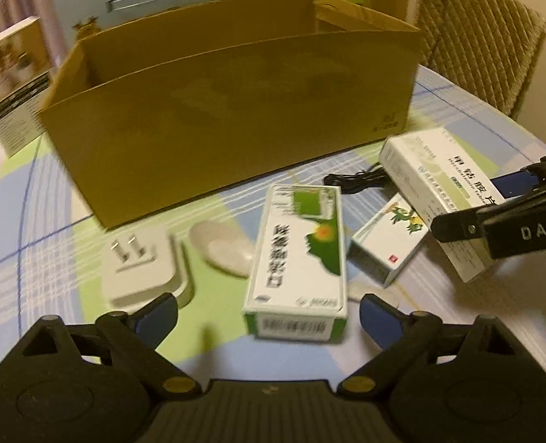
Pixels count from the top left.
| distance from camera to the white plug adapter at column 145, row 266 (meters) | 0.191 |
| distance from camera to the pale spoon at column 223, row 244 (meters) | 0.225 |
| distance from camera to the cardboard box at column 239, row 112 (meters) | 0.221 |
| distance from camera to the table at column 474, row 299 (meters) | 0.191 |
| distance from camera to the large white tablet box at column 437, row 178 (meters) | 0.199 |
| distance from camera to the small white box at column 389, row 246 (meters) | 0.195 |
